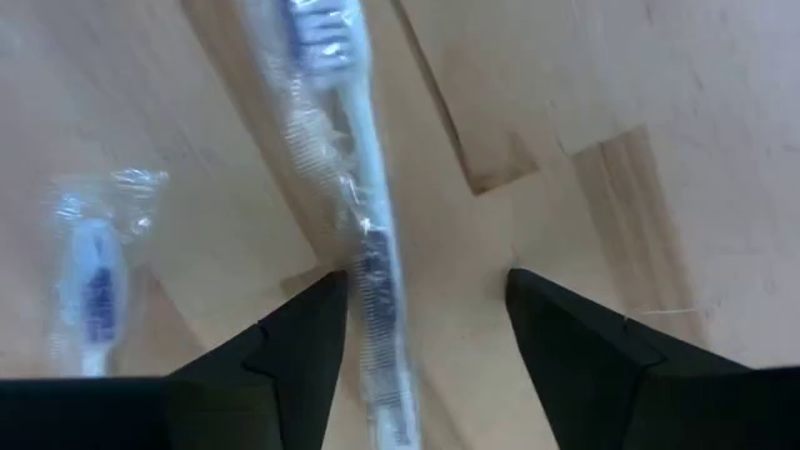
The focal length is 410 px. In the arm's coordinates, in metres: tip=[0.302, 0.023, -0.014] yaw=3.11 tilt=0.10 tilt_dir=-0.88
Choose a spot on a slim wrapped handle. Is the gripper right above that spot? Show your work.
Slim wrapped handle: at (369, 250)
Going straight down, the gripper lands at: (437, 289)
Offset right in the picture: about -0.017 m
Offset up in the picture: about 0.010 m
Picture right, in the arm's axes = (cos(yaw), sin(yaw)) = (cos(3.11), sin(3.11)) = (-1.000, 0.032)
Picture up, in the arm's axes = (-sin(yaw), cos(yaw)) = (-0.032, -1.000)
Move = offset right * picture right + offset up * picture up = -0.017 * (-1.000, 0.032) + 0.010 * (-0.032, -1.000) = (0.017, -0.011) m
Target = tip + move = (0.302, 0.023) + (0.017, -0.011) = (0.319, 0.012) m
Length of the move = sqrt(0.017^2 + (-0.011)^2) = 0.02025 m
Lined up (within 0.02 m)? 0.02025 >= 0.02, so no
